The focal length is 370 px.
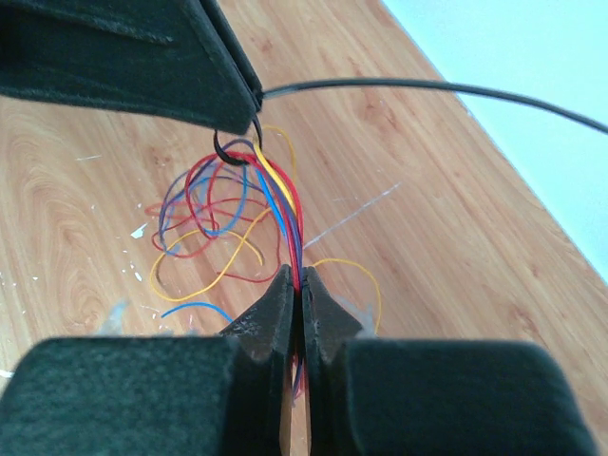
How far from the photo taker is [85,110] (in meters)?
0.378

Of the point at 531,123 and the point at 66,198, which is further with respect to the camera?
the point at 531,123

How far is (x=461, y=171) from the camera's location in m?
0.484

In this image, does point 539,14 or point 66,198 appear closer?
point 66,198

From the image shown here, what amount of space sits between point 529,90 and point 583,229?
0.197 meters

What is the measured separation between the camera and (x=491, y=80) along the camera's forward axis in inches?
20.43

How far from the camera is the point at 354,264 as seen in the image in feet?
1.258

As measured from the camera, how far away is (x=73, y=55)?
100 mm

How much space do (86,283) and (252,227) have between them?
153 millimetres

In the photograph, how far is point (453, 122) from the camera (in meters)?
0.522

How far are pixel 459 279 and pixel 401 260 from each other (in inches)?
2.81

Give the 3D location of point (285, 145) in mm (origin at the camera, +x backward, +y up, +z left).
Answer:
(-426, 92, 18)

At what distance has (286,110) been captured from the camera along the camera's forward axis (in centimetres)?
44.9

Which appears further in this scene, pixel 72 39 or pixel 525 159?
pixel 525 159

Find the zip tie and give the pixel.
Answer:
[233,152]

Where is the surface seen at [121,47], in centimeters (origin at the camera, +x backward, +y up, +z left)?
(-10.2, 4.9, 5.0)

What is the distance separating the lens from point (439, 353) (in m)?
0.034

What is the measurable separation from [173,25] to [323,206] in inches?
12.24

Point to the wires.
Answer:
(275, 190)
